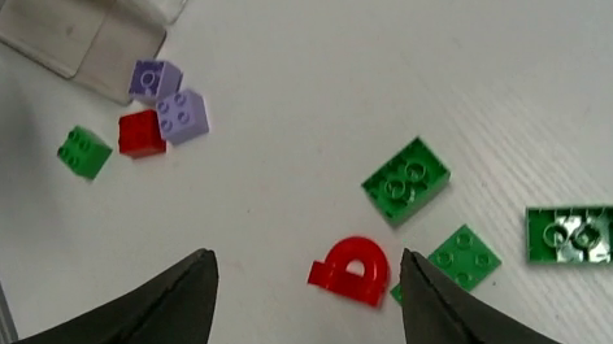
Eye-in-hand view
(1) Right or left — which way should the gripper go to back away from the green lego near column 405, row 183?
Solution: left
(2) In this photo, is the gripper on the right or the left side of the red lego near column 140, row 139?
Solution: right
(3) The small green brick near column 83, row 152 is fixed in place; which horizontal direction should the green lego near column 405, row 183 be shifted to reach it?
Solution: left
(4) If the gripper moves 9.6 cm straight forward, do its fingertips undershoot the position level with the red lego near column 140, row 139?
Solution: yes
